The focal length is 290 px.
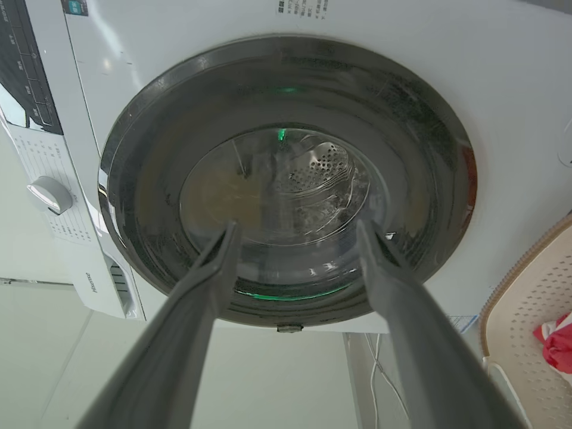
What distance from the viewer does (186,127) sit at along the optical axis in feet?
1.075

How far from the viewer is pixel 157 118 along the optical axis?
320mm

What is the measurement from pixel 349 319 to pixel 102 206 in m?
0.439

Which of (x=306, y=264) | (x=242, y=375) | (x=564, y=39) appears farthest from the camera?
(x=242, y=375)

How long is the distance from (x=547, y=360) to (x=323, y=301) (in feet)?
1.158

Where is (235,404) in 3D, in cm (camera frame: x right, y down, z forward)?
(-18.5, 68.9, 107.0)

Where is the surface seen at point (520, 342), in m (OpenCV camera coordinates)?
(0.391, 0.215, 0.471)

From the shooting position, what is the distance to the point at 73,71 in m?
0.341

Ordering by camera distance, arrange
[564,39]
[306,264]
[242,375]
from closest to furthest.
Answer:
[564,39], [306,264], [242,375]

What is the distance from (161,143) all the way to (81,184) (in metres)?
0.189

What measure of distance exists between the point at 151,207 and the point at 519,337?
0.612m

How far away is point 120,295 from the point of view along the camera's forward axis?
0.587m

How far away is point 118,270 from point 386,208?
47.4 cm

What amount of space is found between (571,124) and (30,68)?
685mm

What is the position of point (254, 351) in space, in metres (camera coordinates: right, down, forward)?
(-0.134, 0.572, 1.241)

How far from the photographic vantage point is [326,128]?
0.324 metres

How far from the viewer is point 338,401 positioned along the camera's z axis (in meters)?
1.306

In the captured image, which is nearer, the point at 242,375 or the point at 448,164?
the point at 448,164

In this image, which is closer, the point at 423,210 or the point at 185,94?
the point at 185,94

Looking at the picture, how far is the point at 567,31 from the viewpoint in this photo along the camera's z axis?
29.8 centimetres

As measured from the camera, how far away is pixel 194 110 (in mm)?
315

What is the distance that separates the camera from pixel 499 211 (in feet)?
1.466
